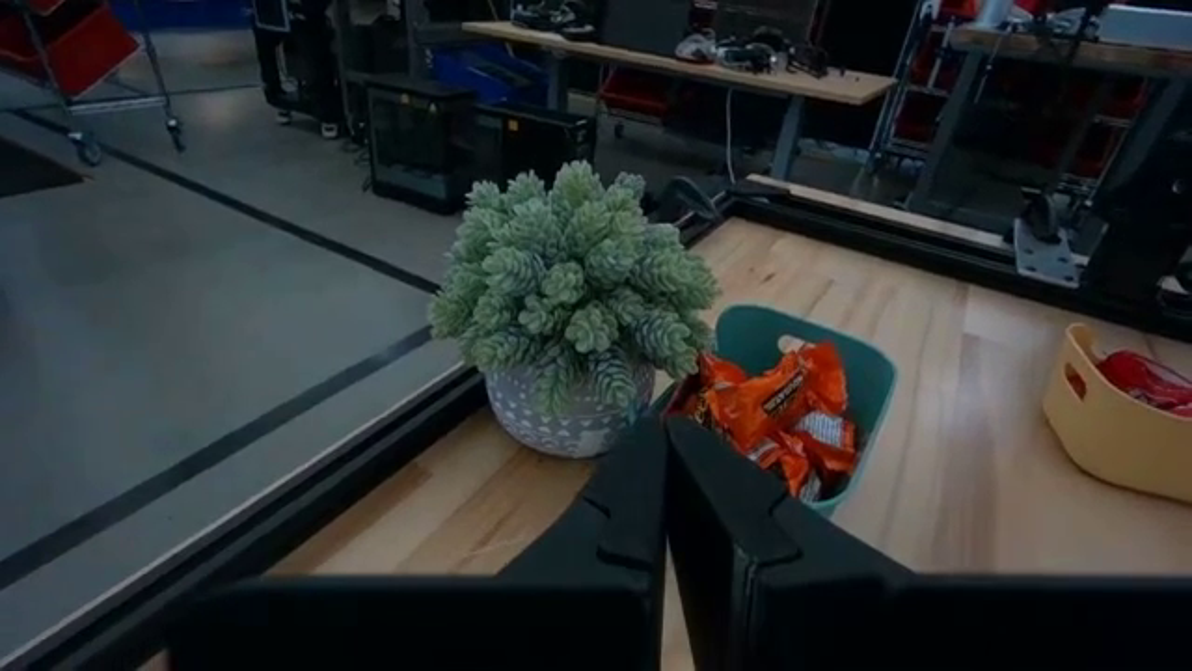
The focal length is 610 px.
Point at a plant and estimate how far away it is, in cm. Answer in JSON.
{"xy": [578, 287], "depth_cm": 26.4}
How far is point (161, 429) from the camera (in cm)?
147.3
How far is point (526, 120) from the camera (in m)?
2.39
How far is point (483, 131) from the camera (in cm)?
255.7
